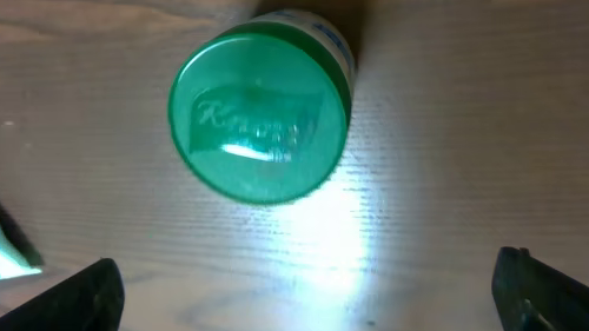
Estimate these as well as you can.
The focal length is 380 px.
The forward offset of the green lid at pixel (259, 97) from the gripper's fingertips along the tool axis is 5 centimetres.
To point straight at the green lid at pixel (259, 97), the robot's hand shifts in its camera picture up.
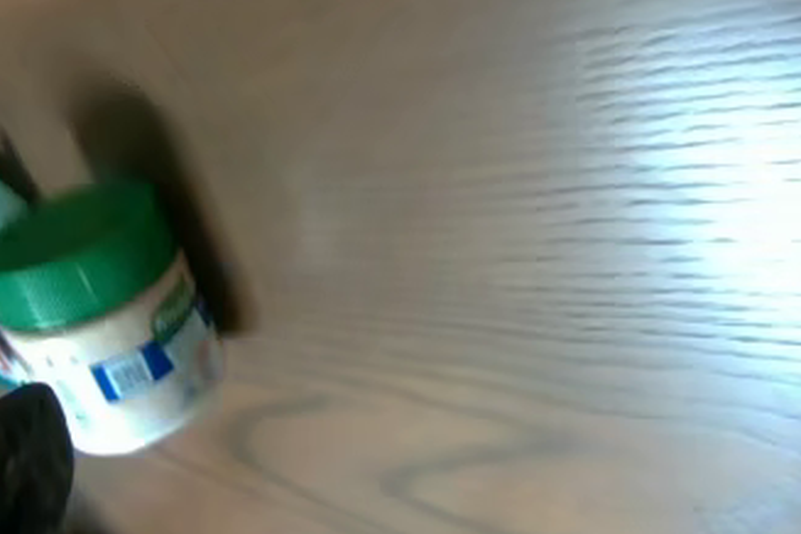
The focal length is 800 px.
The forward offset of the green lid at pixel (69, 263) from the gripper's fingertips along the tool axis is 15 centimetres.
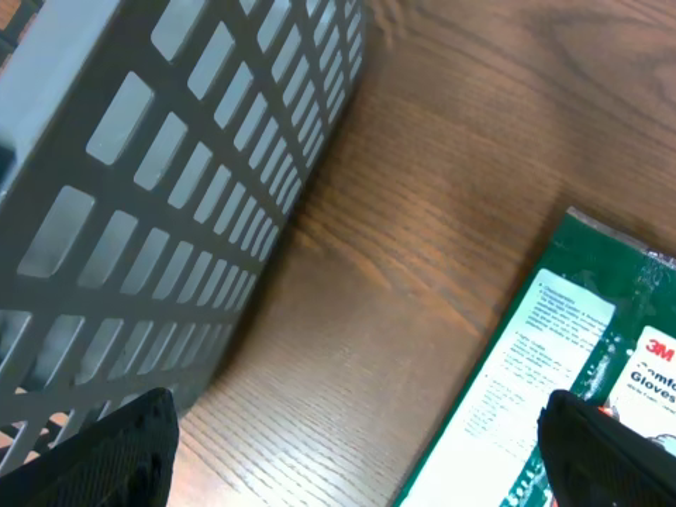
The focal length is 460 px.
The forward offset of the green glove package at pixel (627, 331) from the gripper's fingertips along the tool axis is 16 centimetres.
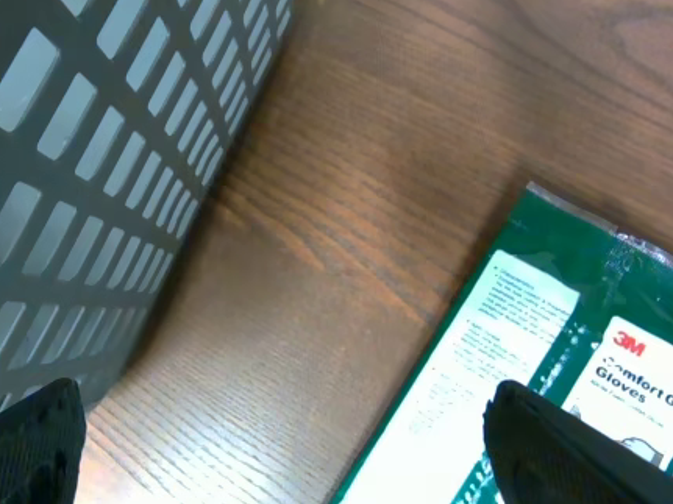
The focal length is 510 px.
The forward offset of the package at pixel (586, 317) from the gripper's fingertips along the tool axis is 16 centimetres.
